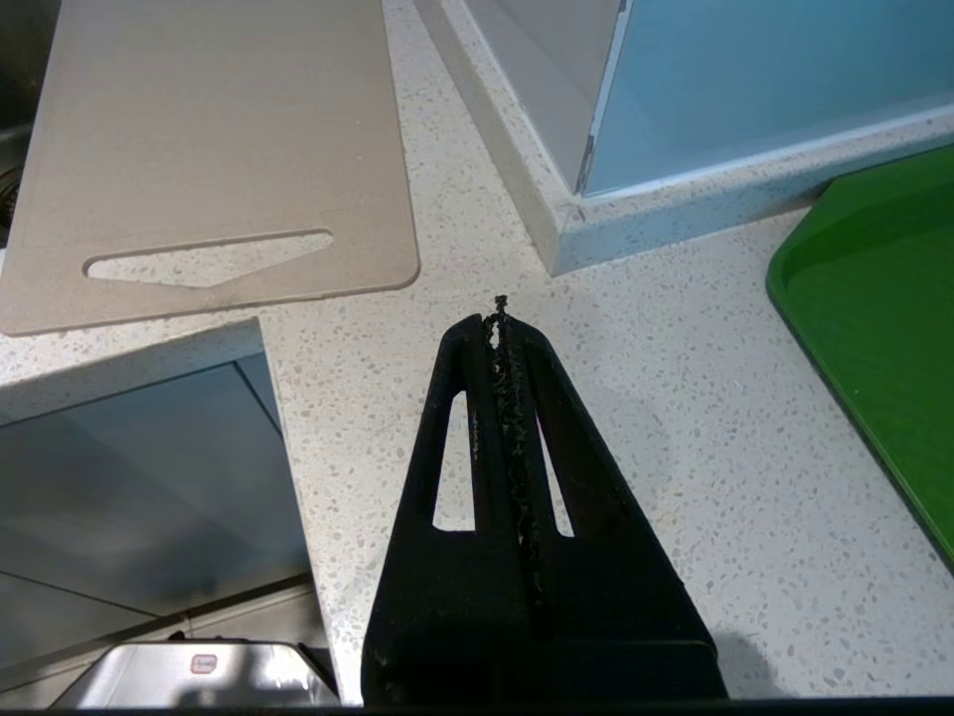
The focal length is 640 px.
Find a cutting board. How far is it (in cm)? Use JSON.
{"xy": [215, 132], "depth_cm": 40.5}
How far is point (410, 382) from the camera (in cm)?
32.3
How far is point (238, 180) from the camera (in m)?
0.386
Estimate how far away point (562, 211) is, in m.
0.337
